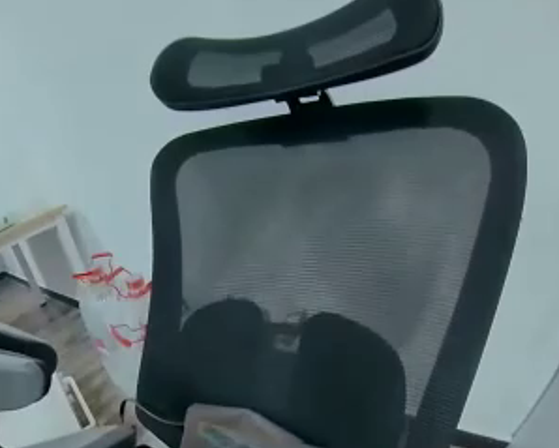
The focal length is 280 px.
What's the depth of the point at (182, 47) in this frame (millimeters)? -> 389
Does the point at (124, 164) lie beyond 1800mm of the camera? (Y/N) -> N.
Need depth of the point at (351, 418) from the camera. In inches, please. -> 11.5
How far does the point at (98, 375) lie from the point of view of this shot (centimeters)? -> 104.0
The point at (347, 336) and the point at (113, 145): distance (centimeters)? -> 90.2
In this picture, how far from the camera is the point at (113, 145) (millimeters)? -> 843
